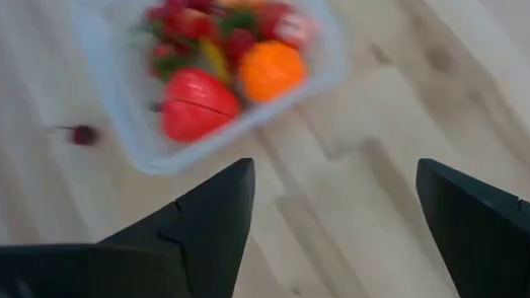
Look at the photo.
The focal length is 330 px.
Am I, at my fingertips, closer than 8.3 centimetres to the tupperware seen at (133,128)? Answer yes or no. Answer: no
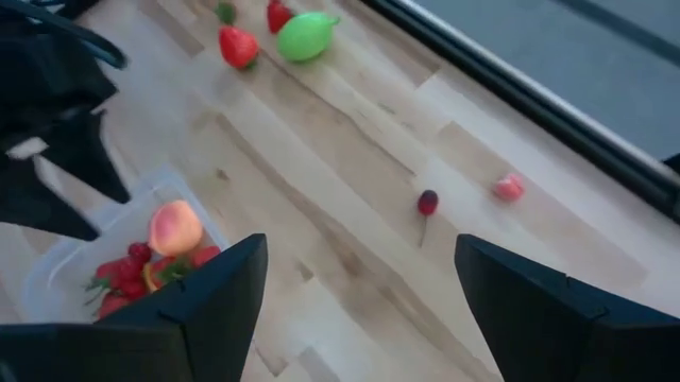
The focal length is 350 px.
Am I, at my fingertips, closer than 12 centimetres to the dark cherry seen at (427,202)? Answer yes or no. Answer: no
